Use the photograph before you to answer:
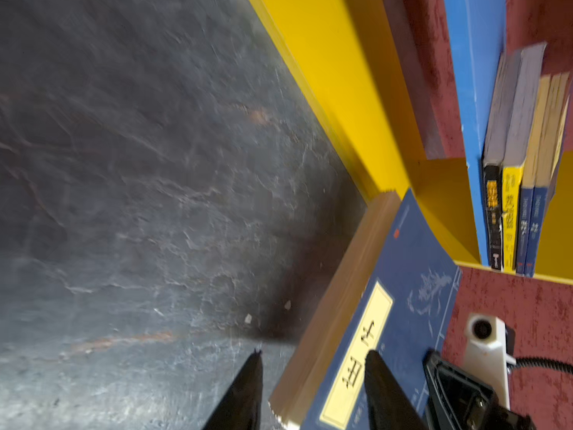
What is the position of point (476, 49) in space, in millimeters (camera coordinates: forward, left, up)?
(167, -132, 107)

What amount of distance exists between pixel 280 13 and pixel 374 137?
0.605ft

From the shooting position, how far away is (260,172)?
0.227 metres

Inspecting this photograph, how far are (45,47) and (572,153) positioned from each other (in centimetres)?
58.6

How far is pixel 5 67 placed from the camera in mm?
127

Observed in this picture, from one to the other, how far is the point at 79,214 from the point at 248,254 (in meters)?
0.113

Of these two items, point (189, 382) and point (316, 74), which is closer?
point (189, 382)

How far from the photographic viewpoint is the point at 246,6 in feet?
0.682

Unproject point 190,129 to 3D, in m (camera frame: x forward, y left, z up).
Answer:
(0.184, 0.063, 0.054)

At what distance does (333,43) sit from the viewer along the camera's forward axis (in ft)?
0.875

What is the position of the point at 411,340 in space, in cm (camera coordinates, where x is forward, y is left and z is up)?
(21.1, -10.7, -10.0)

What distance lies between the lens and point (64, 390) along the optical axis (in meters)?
0.145

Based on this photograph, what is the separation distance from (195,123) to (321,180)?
0.144m

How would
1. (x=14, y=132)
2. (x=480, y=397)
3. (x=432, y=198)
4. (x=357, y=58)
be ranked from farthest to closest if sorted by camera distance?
(x=432, y=198) > (x=357, y=58) > (x=480, y=397) > (x=14, y=132)

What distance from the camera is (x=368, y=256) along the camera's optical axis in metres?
0.208

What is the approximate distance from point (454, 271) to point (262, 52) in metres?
0.268

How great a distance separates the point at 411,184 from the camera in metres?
0.449

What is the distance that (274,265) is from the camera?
24.5 cm

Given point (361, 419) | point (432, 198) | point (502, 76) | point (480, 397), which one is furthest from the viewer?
point (432, 198)

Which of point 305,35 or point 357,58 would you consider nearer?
point 305,35

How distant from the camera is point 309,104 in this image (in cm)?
26.4

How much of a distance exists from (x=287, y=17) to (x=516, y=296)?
826mm

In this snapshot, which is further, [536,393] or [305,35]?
[536,393]
